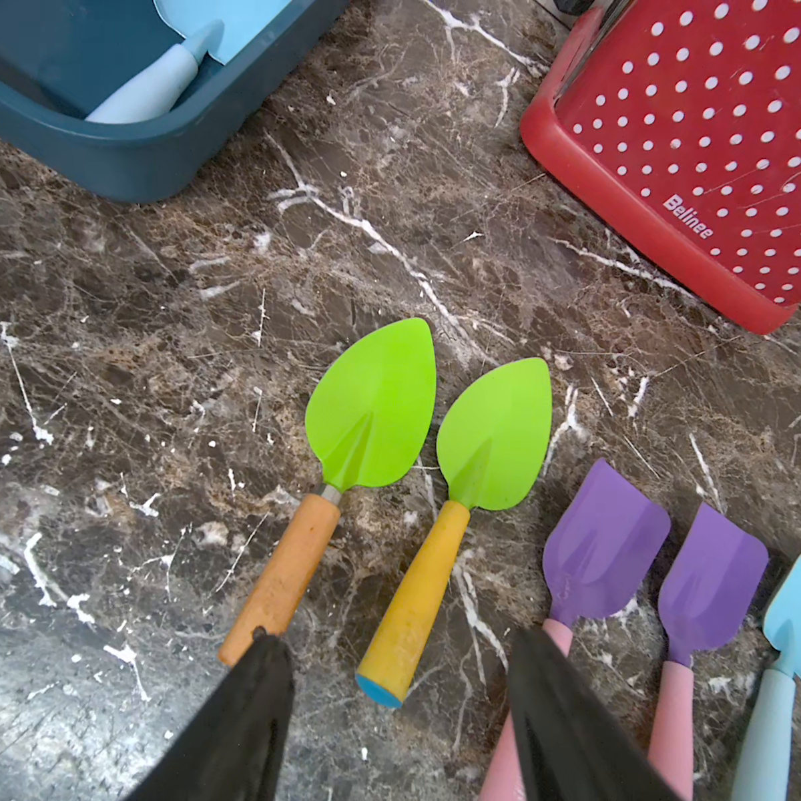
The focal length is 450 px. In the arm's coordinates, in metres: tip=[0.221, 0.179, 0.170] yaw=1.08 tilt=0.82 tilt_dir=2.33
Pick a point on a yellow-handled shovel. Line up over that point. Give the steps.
Yellow-handled shovel: at (446, 534)
Going straight down, the gripper lands at: (308, 589)
Error right in the picture: about 0.074 m
Error up in the picture: about 0.028 m
Picture right, in the arm's axes = (cos(yaw), sin(yaw)) = (cos(1.08), sin(1.08)) = (0.471, 0.882)
Picture up, in the arm's axes = (-sin(yaw), cos(yaw)) = (-0.882, 0.471)
Move = error right * picture right + error up * picture up = 0.074 * (0.471, 0.882) + 0.028 * (-0.882, 0.471) = (0.010, 0.078) m
Goal = tip + move = (0.221, 0.179) + (0.010, 0.078) = (0.231, 0.257) m
Distance to move = sqrt(0.010^2 + 0.078^2) = 0.079 m
Lined up to begin with (within 0.02 m)? 0.079 >= 0.02, so no
